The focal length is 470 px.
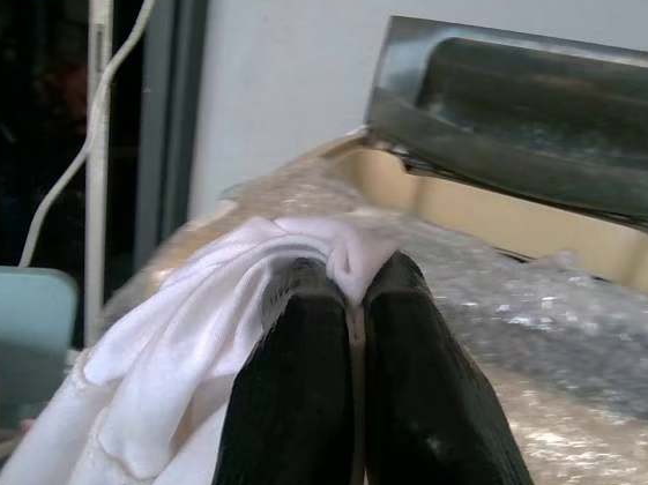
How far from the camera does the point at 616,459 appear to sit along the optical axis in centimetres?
21.6

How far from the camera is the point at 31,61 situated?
42.00 inches

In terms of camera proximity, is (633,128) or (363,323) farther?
(633,128)

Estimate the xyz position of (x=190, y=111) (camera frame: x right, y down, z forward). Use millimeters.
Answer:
(-226, -221, 789)

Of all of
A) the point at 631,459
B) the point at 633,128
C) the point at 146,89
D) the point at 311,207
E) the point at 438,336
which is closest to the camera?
the point at 438,336

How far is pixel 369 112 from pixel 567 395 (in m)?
0.434

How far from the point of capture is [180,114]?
77.7cm

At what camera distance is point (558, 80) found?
0.521 metres

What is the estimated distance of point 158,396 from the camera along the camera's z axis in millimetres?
97

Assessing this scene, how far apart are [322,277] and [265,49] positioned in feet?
2.417

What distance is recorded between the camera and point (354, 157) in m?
0.504

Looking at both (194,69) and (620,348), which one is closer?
(620,348)

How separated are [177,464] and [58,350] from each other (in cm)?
59.1

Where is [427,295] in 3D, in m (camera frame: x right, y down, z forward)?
(0.017, 0.008, 0.076)

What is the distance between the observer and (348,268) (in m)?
0.082

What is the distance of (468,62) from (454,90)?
33mm

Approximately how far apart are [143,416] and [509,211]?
20.33 inches

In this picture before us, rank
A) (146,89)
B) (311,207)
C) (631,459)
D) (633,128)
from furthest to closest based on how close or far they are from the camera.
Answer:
(146,89) → (633,128) → (311,207) → (631,459)

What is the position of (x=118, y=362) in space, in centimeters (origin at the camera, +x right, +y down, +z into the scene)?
(-5.2, 3.0, 11.7)

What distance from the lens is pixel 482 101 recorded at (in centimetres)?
54.5

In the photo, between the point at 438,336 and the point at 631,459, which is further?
the point at 631,459

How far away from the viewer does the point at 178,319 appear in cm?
9.8

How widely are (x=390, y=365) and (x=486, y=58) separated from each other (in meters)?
0.554
